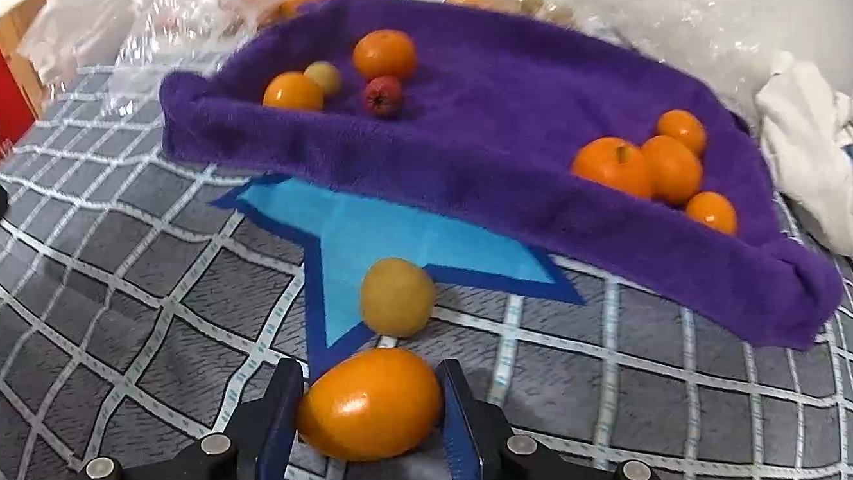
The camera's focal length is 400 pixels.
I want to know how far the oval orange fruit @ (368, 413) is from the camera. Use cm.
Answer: 9.7 centimeters.
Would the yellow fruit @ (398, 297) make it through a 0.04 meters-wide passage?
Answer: Yep.
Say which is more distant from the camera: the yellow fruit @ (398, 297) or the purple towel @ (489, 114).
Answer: The purple towel.
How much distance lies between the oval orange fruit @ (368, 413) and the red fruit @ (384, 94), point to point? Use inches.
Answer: 6.7 inches.
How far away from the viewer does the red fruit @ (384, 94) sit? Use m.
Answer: 0.204 meters.
